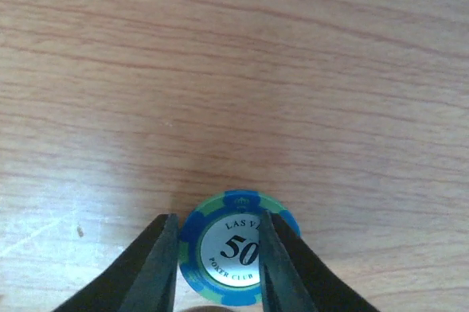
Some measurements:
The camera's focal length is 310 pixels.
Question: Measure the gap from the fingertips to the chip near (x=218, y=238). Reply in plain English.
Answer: The gap is 0.1 in.

